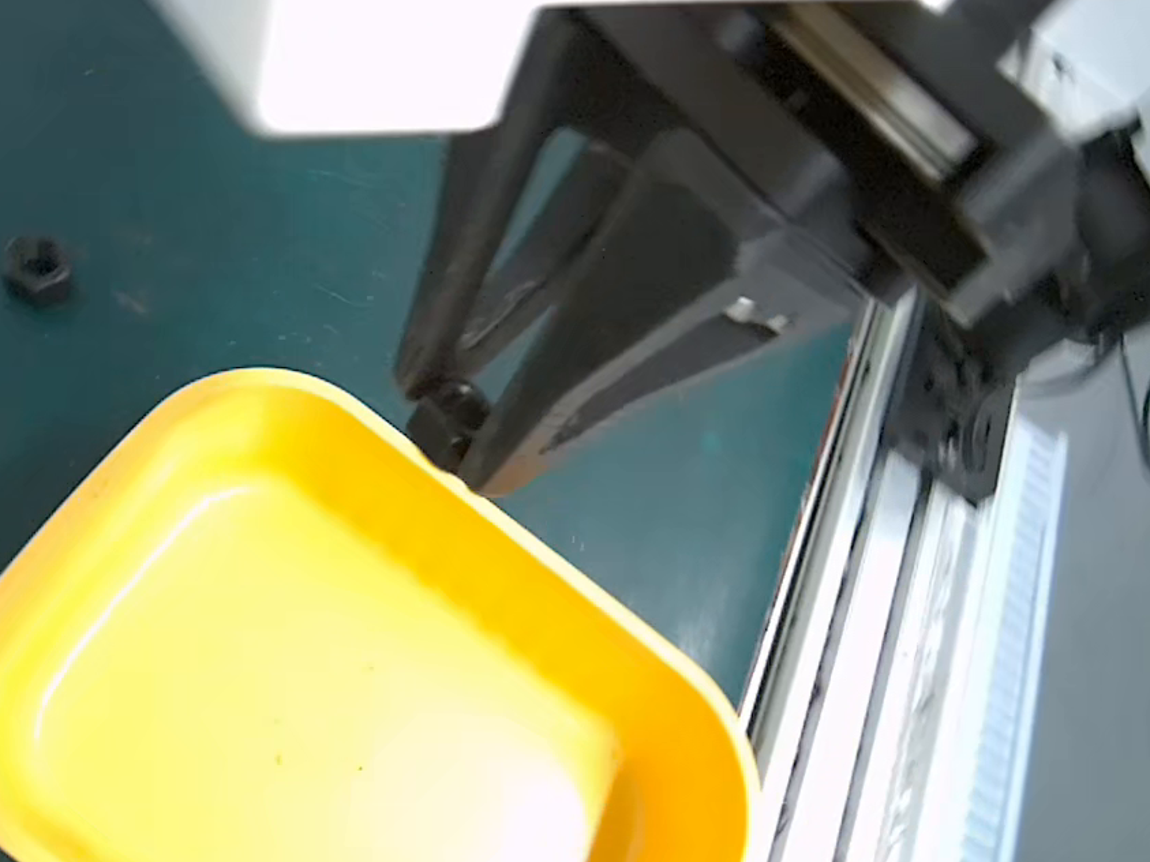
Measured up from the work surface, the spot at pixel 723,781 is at 5 centimeters.
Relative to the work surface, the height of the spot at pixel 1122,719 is 0 centimeters.
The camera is 34 centimeters above the work surface.
